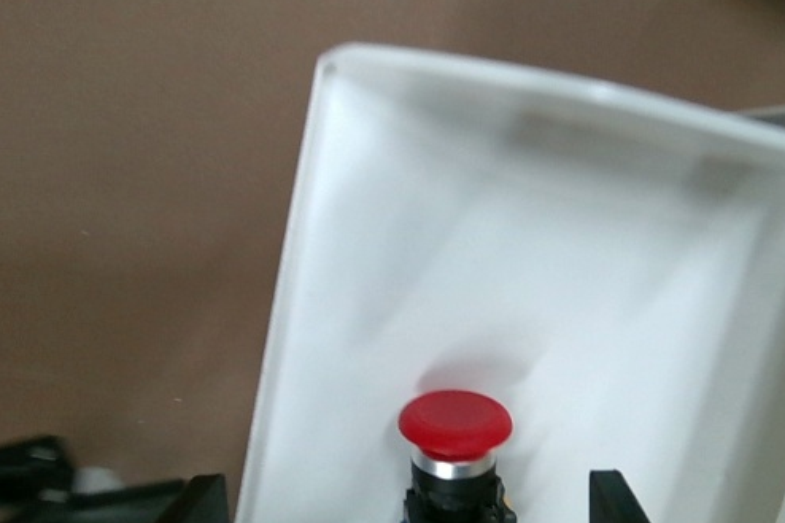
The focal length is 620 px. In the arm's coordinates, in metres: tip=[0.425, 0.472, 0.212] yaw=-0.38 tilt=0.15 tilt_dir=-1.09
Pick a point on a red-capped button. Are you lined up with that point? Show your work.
Red-capped button: at (453, 425)
Going straight down, the gripper lands at: (400, 413)
Error right in the picture ≈ 0.017 m
Error up in the picture ≈ -0.002 m
Picture right, in the arm's axes = (cos(yaw), sin(yaw)) = (cos(-0.38), sin(-0.38)) = (0.929, -0.371)
Picture up, in the arm's axes = (-sin(yaw), cos(yaw)) = (0.371, 0.929)
Move = error right × picture right + error up × picture up = 0.017 × (0.929, -0.371) + (-0.002) × (0.371, 0.929) = (0.015, -0.008) m
Goal = tip + move = (0.425, 0.472) + (0.015, -0.008) = (0.440, 0.464) m
Distance to move = √(0.015² + (-0.008)²) = 0.017 m
Lined up (within 0.02 m)? 0.017 < 0.02, so yes
